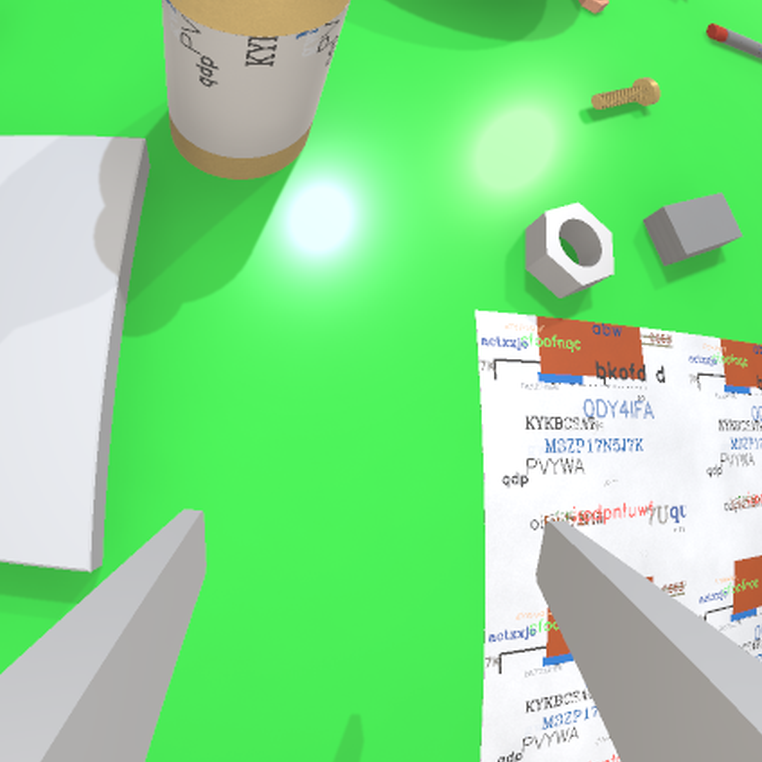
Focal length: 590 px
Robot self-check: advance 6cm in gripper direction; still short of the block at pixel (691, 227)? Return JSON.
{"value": true}
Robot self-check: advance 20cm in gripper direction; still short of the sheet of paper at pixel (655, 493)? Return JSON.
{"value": false}
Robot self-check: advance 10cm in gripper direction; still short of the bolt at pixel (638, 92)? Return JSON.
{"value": true}
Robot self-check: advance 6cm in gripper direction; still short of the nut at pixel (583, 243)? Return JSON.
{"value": true}
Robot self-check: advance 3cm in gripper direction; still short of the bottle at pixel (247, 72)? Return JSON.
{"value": true}
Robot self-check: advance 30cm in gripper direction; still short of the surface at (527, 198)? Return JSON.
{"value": false}
